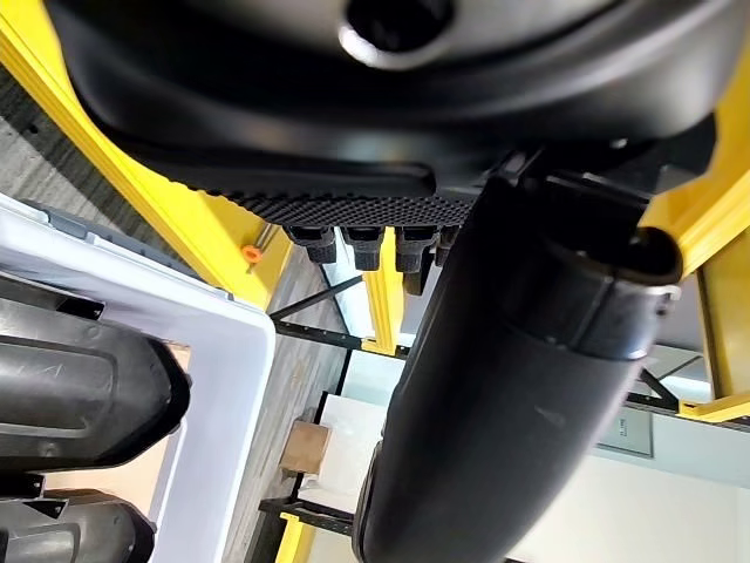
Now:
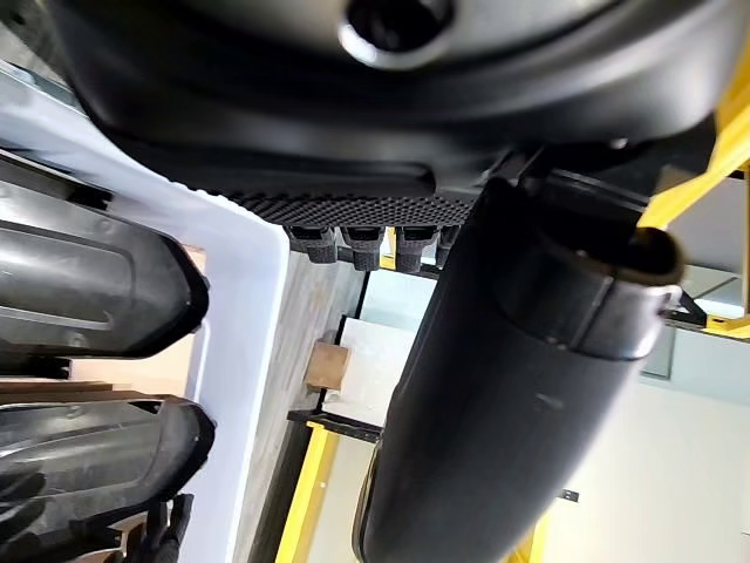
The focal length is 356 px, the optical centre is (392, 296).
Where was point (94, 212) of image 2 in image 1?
[82, 320]
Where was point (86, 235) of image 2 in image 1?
[72, 342]
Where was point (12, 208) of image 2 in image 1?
[2, 321]
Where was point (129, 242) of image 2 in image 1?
[114, 345]
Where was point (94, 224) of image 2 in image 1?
[81, 331]
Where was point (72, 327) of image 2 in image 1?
[46, 437]
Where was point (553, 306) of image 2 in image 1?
on the gripper
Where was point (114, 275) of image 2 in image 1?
[96, 379]
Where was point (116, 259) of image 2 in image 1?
[99, 364]
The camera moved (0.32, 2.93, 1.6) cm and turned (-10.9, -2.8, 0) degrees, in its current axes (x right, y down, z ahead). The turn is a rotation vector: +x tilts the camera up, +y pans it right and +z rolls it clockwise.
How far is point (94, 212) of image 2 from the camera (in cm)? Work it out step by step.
In image 1: (82, 320)
Lens distortion: small
With the camera's turn undone = (82, 320) rotated by (10.9, 2.8, 0) degrees = (110, 252)
Parallax in y = 252 - 212 = 40 px
Pixels from centre = 252 - 296 = -44 px
Depth = (focal length * move down - pixels from centre * move ahead) / parallax = (356 * 2.93 - (-44) * 1.6) / 40 = (1043.08 - (-70.4)) / 40 = 1113.48 / 40 = 27.8 cm
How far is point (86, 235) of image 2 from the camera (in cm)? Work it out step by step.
In image 1: (72, 342)
Lens distortion: small
With the camera's turn undone = (72, 342) rotated by (10.9, 2.8, 0) degrees = (104, 273)
Parallax in y = 273 - 235 = 38 px
Pixels from centre = 273 - 296 = -23 px
Depth = (focal length * move down - pixels from centre * move ahead) / parallax = (356 * 2.93 - (-23) * 1.6) / 38 = (1043.08 - (-36.8)) / 38 = 1079.88 / 38 = 28.4 cm
